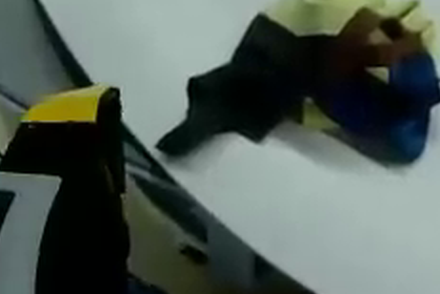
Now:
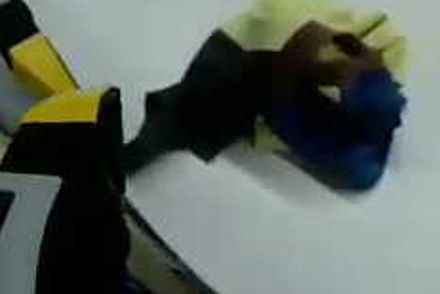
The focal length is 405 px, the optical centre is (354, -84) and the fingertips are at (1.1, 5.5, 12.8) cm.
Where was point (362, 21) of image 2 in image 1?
[397, 6]
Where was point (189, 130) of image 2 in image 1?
[236, 113]
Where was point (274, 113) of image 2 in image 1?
[324, 93]
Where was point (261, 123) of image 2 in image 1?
[310, 103]
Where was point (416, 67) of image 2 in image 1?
out of view
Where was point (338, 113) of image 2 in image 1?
[385, 92]
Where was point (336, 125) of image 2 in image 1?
[382, 103]
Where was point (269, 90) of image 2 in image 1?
[318, 72]
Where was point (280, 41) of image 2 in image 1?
[338, 25]
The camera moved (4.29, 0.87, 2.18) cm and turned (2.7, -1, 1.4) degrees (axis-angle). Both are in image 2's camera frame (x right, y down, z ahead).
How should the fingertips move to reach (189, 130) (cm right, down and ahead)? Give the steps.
Same point in image 1: (236, 113)
Lens distortion: too large to triangulate
Estimated depth: about 27.8 cm
Right of the camera: about -13.6 cm
Down from the camera: about 17.6 cm
From the fingertips = (right, down, depth) - fingertips = (-13.6, 17.6, 27.8) - (1.1, 5.5, 12.8) = (-14.7, 12.1, 15.0) cm
If I closed now, would that point be between the fingertips? no
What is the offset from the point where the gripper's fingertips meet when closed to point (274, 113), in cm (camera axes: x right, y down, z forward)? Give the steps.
Same point in image 1: (324, 93)
Lens distortion: too large to triangulate
Estimated depth: about 25.6 cm
Right of the camera: about -5.6 cm
Down from the camera: about 13.8 cm
From the fingertips = (right, down, depth) - fingertips = (-5.6, 13.8, 25.6) - (1.1, 5.5, 12.8) = (-6.7, 8.3, 12.8) cm
If I closed now, would that point be between the fingertips? no
